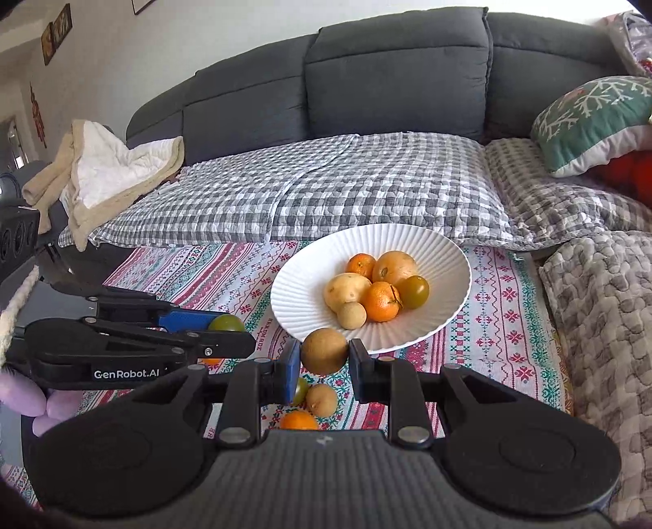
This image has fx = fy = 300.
Point (325,459) or point (166,101), farther from camera?
Point (166,101).
Point (131,105) or point (172,165), farther from camera?
Point (131,105).
Point (427,128) or point (151,58), farther from camera?
Point (151,58).
